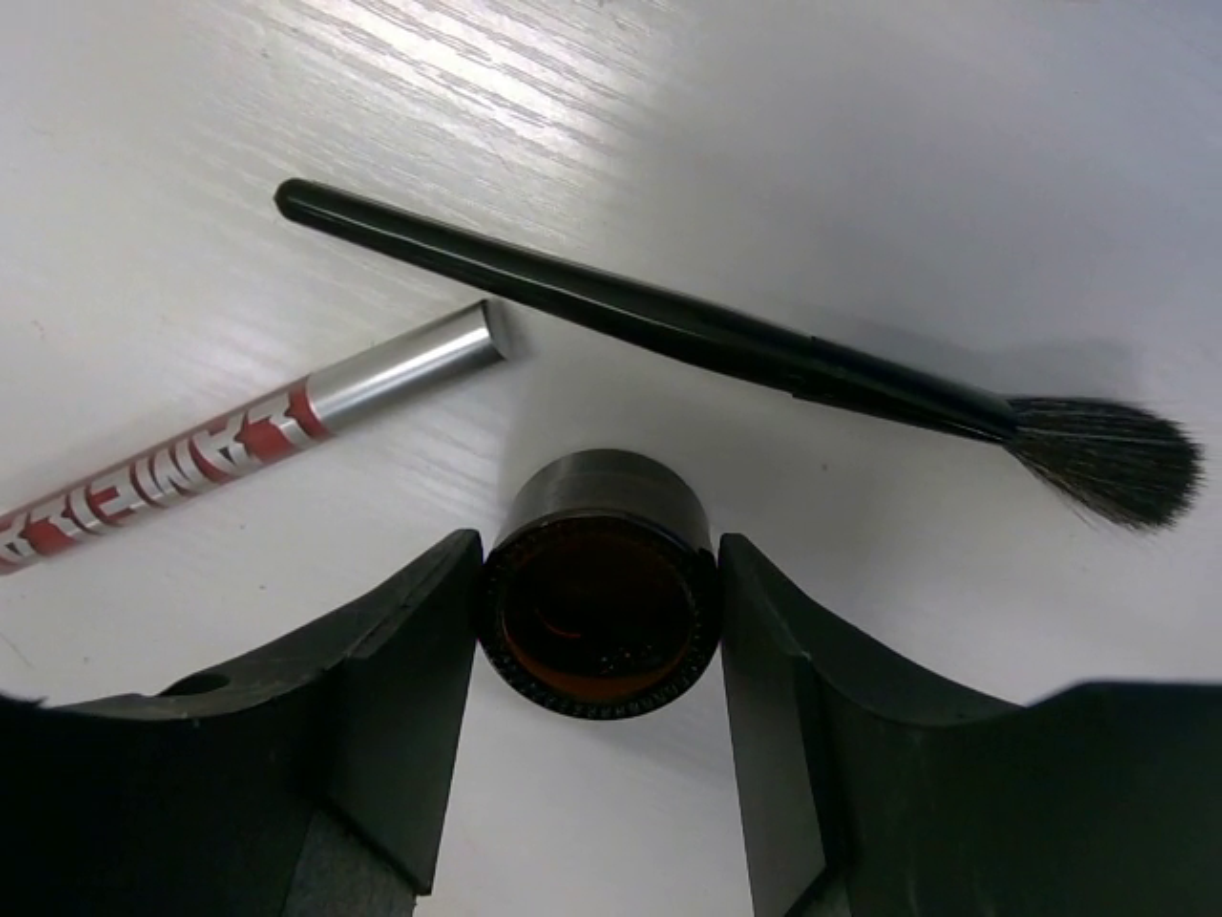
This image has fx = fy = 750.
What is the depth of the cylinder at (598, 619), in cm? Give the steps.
Physical size ≈ 5.1 cm
Opposite edges: (580, 717), (631, 453)
Size in pixels = √((631 − 580)² + (717 − 453)²) = 269 px
Distance from the camera = focal length × physical size ÷ size in pixels = 750 × 5.1 ÷ 269 = 14.2 cm
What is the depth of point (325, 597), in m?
0.174
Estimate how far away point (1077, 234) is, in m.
0.135
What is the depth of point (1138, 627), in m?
0.164
